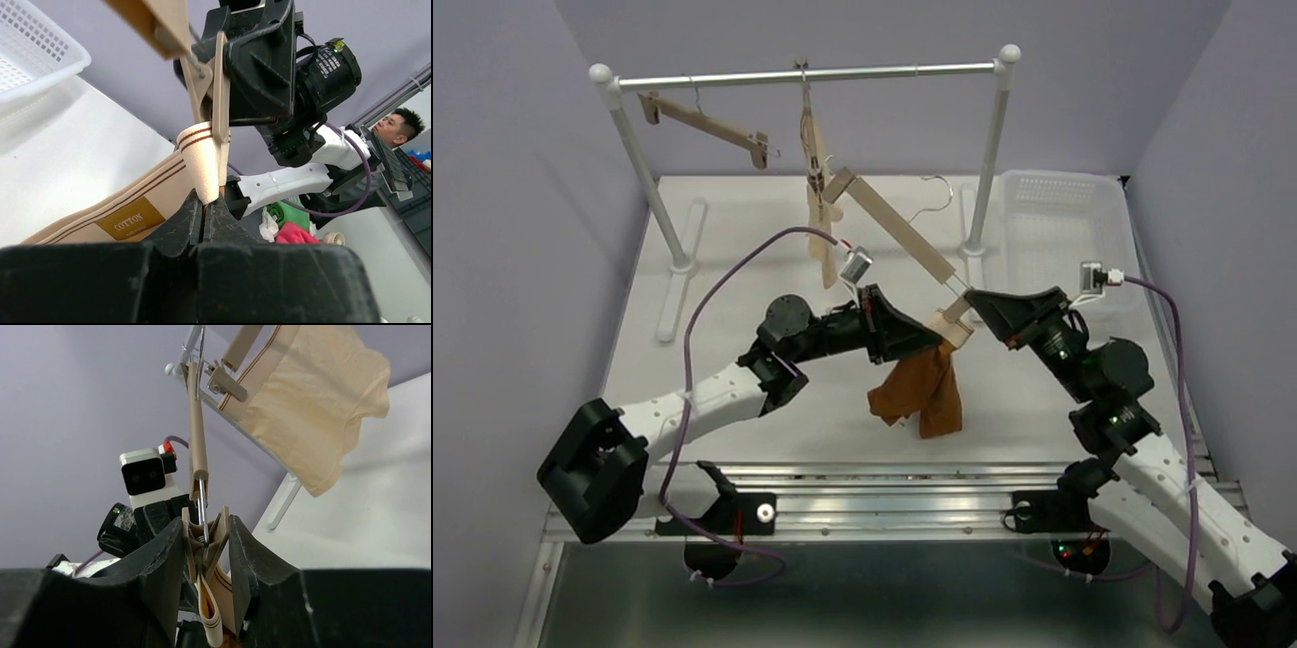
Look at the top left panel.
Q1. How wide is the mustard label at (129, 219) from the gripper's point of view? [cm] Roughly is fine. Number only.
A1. 2

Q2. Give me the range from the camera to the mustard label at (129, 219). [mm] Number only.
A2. 172

